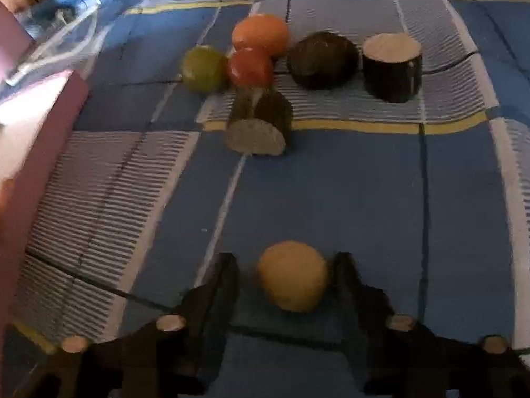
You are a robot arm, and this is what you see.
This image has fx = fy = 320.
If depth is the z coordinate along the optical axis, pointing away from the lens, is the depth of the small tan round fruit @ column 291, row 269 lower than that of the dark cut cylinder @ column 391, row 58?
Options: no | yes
yes
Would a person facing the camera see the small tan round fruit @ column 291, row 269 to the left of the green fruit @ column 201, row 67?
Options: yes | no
yes
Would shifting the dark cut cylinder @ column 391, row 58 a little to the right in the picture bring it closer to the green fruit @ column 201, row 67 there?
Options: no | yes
no
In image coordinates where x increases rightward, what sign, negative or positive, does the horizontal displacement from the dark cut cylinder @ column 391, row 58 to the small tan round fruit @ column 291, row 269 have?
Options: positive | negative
negative
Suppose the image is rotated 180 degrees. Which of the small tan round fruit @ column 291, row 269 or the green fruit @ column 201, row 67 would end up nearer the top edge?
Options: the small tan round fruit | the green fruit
the small tan round fruit
